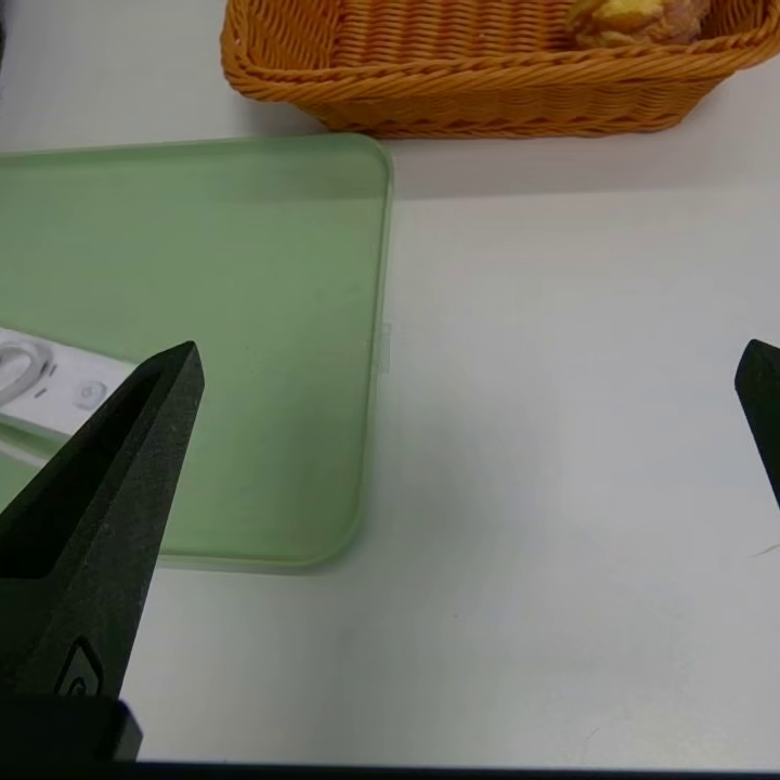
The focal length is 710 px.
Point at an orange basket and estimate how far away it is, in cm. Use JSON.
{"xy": [403, 68], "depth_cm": 35.7}
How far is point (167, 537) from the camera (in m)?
0.379
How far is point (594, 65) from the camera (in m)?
0.340
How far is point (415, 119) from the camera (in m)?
0.425
